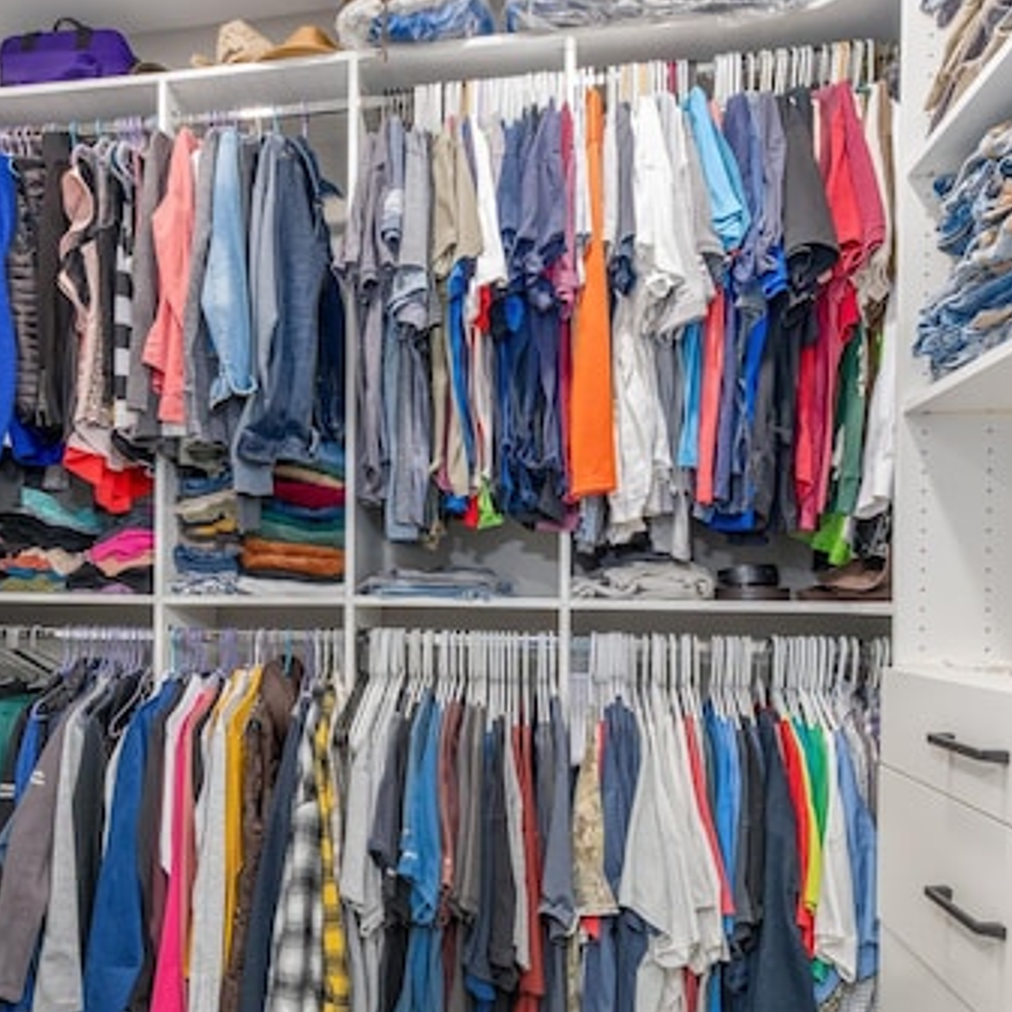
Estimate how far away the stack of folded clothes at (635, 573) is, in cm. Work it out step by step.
Edge pixels: (571, 578), (714, 577)
True size ≈ 30.0 cm
Size in pixels = √((714 - 571)² + (578 - 577)²) = 143 px
Focal length ≈ 870 px
Distance = focal length · true size / size in pixels = 870 · 30.0 / 143 = 182.5 cm
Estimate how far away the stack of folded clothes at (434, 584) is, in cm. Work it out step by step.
Edge pixels: (362, 584), (510, 584)
True size ≈ 32.7 cm
Size in pixels = 510 - 362 = 148 px
Distance = focal length · true size / size in pixels = 870 · 32.7 / 148 = 192.2 cm
